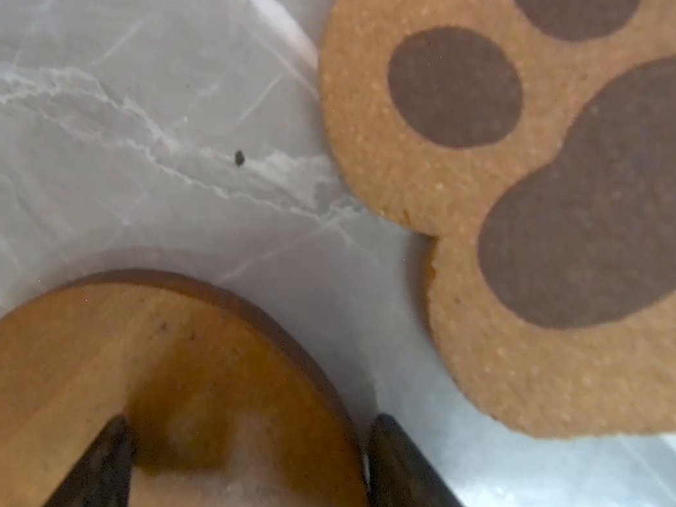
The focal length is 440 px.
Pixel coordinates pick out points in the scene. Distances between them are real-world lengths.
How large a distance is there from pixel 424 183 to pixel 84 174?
0.077m

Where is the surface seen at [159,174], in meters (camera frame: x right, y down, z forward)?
(-0.042, -0.017, 0.094)

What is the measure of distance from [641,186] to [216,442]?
0.308 feet

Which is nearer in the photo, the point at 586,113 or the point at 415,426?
the point at 586,113

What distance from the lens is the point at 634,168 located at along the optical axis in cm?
8.8

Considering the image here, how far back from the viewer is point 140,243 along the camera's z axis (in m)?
0.098

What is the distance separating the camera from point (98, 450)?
0.080m

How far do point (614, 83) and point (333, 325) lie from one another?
68 millimetres

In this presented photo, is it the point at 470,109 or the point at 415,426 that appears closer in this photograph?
the point at 470,109

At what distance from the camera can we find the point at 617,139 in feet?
0.286

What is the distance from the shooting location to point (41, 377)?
0.309 feet

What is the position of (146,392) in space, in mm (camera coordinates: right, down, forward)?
(-43, 29, 94)

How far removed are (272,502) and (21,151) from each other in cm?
9.6

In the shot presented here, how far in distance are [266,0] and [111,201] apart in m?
0.056

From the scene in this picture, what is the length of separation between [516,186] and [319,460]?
6.4 centimetres

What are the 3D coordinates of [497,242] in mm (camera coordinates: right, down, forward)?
(29, -3, 91)

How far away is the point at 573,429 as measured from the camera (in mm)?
99

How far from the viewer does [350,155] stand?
8.7cm

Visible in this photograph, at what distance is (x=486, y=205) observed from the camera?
8.9 cm

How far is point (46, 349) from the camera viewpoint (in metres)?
0.093

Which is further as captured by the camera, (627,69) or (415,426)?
(415,426)
